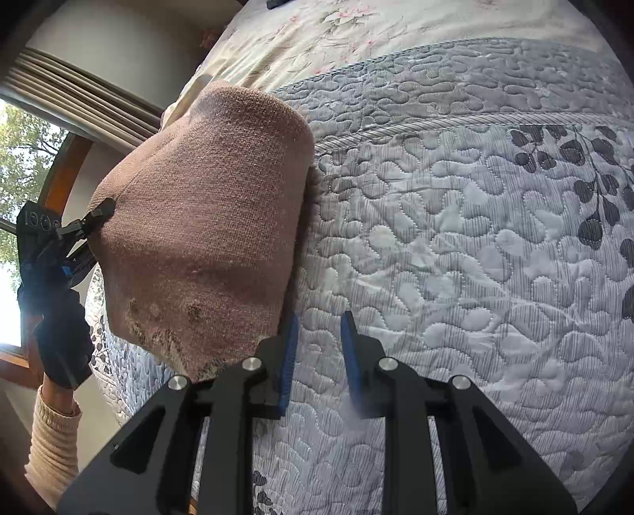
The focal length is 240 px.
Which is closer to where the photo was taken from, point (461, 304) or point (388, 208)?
point (461, 304)
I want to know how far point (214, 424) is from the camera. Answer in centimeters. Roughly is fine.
5 cm
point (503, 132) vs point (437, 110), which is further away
point (437, 110)
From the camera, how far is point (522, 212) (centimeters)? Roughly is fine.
12 cm
